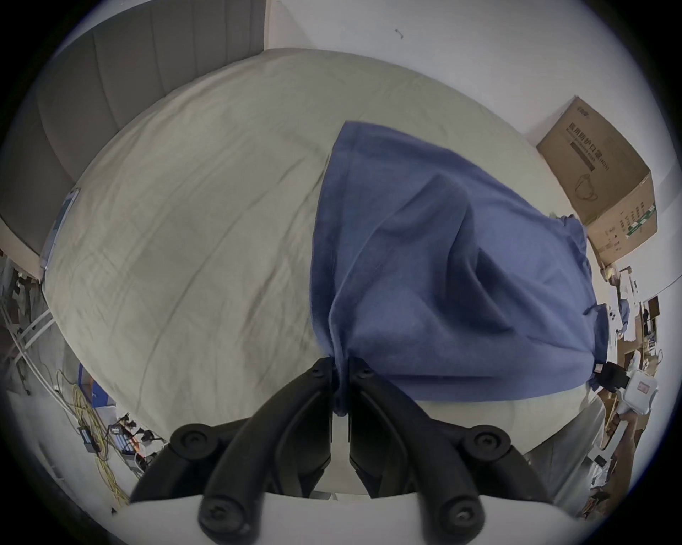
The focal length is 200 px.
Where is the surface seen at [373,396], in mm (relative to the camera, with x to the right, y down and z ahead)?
(13, 49, 70)

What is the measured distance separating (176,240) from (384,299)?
0.539 ft

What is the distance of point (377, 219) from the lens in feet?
0.508

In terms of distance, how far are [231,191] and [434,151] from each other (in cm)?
23.3

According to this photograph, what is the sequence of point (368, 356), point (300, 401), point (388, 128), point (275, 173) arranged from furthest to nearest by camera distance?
point (388, 128) → point (275, 173) → point (368, 356) → point (300, 401)

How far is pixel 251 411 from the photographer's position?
0.093m

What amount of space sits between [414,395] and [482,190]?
0.252 m

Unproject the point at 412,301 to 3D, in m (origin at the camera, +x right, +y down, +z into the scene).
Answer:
(0.049, 0.019, 0.133)

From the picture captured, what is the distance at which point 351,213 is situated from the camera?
0.156m

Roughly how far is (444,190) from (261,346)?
213mm

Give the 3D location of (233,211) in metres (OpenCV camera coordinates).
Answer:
(-0.085, -0.049, 0.140)

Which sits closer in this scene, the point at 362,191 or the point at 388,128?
the point at 362,191

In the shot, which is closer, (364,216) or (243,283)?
(243,283)

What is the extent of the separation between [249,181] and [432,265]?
6.65 inches

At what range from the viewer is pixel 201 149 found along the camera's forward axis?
16.4cm

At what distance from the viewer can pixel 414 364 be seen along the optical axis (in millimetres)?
119

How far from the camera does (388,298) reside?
13.2cm

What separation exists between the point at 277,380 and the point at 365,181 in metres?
0.172

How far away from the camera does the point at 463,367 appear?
12.0cm

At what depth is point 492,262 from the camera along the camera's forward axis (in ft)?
0.519

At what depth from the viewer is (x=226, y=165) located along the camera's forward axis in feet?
0.520

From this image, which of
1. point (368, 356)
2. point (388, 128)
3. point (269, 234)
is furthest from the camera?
point (388, 128)

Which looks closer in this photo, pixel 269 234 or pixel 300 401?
pixel 300 401
